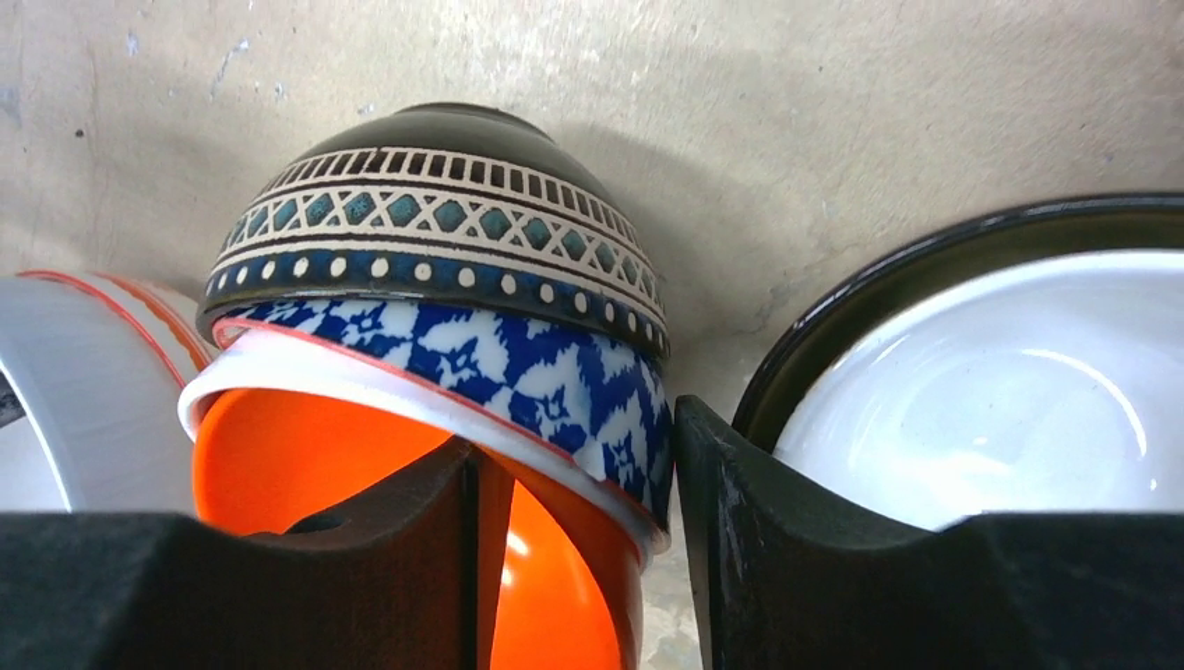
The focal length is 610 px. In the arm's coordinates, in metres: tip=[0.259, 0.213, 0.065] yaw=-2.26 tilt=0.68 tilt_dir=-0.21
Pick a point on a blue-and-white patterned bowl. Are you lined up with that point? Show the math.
Blue-and-white patterned bowl: at (553, 377)
Going straight down, the gripper lands at: (657, 344)
Offset right in the image ≈ 0.008 m (measured parallel to the ground, though from here the point appears left of the landing spot)
Offset up in the image ≈ 0.022 m (measured parallel to the ground, though from here the point appears below the landing spot)
Image right, in the arm's axes = (cos(yaw), sin(yaw)) = (cos(-2.26), sin(-2.26)) = (-0.636, -0.772)
Image up, in the arm's axes = (-sin(yaw), cos(yaw)) = (0.772, -0.636)
Move = offset right × image right + offset up × image up = 0.008 × (-0.636, -0.772) + 0.022 × (0.772, -0.636) = (0.012, -0.020) m
Goal = tip + move = (0.259, 0.213) + (0.012, -0.020) = (0.271, 0.193) m
Length of the move = √(0.012² + (-0.020)²) = 0.023 m
Lined up (within 0.02 m)? 0.023 ≥ 0.02, so no
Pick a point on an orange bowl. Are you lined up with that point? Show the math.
Orange bowl: at (293, 450)
Going straight down, the gripper lands at: (657, 344)
Offset right in the image ≈ -0.073 m
Offset up in the image ≈ -0.014 m
Image right, in the arm's axes = (cos(yaw), sin(yaw)) = (cos(-2.26), sin(-2.26)) = (-0.636, -0.772)
Image up, in the arm's axes = (-sin(yaw), cos(yaw)) = (0.772, -0.636)
Move = offset right × image right + offset up × image up = -0.073 × (-0.636, -0.772) + (-0.014) × (0.772, -0.636) = (0.036, 0.065) m
Goal = tip + move = (0.259, 0.213) + (0.036, 0.065) = (0.295, 0.278) m
Length of the move = √(0.036² + 0.065²) = 0.074 m
Lined up (within 0.02 m)? 0.074 ≥ 0.02, so no
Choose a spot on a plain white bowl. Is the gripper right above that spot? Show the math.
Plain white bowl: at (997, 405)
Going straight down, the gripper lands at: (657, 344)
Offset right in the image ≈ 0.096 m
Offset up in the image ≈ -0.004 m
Image right, in the arm's axes = (cos(yaw), sin(yaw)) = (cos(-2.26), sin(-2.26)) = (-0.636, -0.772)
Image up, in the arm's axes = (-sin(yaw), cos(yaw)) = (0.772, -0.636)
Move = offset right × image right + offset up × image up = 0.096 × (-0.636, -0.772) + (-0.004) × (0.772, -0.636) = (-0.064, -0.072) m
Goal = tip + move = (0.259, 0.213) + (-0.064, -0.072) = (0.195, 0.141) m
Length of the move = √((-0.064)² + (-0.072)²) = 0.096 m
Lined up (within 0.02 m)? 0.096 ≥ 0.02, so no
